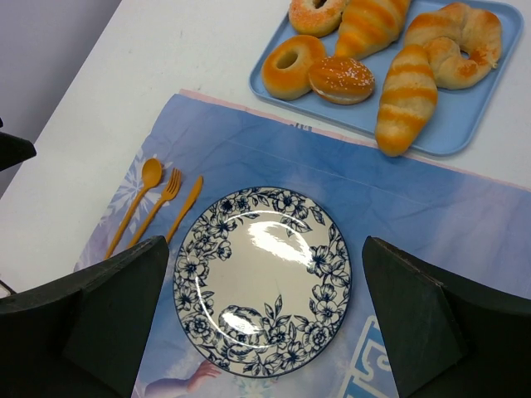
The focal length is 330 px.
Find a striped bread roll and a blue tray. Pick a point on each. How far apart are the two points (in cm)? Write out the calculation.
Striped bread roll: at (408, 101), depth ≈ 35.5 cm
Blue tray: at (450, 128), depth ≈ 38.3 cm
Gap across the image ≈ 6.8 cm
Depth gap = 38.3 - 35.5 = 2.8 cm
Distance = sqrt(gap across the image^2 + depth gap^2) = sqrt(6.8^2 + 2.8^2) = 7.4 cm
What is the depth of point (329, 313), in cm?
35.0
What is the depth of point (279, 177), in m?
0.430
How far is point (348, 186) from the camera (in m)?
0.398
